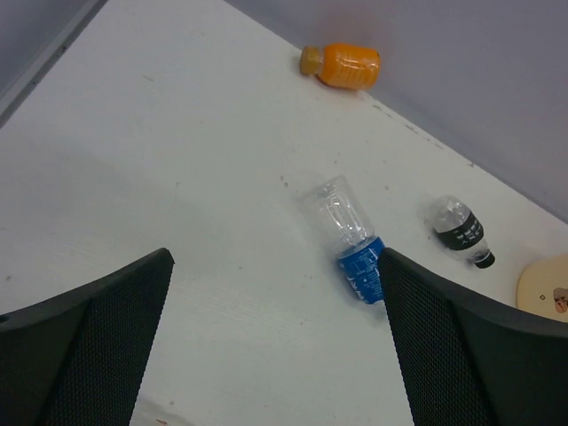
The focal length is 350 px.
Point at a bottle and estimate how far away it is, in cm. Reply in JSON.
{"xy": [342, 66], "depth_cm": 52.3}
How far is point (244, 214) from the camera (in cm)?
43.4
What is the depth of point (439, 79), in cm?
57.1
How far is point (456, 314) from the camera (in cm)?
8.0
